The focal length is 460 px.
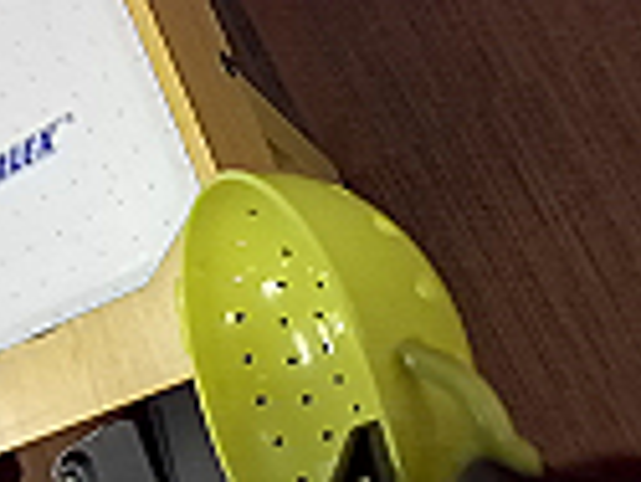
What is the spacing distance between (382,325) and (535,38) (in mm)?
965

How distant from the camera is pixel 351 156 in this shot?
101.3 cm

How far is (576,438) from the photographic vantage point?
36.26 inches

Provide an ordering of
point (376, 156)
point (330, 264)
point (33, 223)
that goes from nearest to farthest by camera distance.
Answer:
point (330, 264)
point (33, 223)
point (376, 156)

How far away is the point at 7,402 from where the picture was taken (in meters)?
0.32

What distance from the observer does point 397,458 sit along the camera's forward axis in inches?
4.62

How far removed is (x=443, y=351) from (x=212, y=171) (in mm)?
189

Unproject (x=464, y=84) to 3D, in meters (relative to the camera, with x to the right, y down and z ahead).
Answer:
(0.296, -0.323, 0.935)

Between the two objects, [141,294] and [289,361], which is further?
[141,294]

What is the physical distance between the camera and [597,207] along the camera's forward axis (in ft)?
2.89

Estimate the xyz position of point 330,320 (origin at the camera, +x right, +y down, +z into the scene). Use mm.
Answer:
(5, 39, 227)

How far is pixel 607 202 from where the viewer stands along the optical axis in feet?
2.88

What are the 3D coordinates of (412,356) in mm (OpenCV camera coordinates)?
(25, 32, 125)

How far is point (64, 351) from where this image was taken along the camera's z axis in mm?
302

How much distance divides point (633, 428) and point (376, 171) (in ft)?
2.43

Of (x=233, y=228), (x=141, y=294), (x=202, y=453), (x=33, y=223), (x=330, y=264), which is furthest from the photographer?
(x=202, y=453)

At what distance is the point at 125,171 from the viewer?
0.991 feet

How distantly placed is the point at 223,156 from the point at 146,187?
5.4cm

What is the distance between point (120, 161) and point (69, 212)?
5.1cm

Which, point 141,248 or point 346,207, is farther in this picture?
point 141,248

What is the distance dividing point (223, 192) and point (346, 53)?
891 millimetres

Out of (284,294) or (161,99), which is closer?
(284,294)

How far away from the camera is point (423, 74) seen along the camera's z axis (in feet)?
3.14
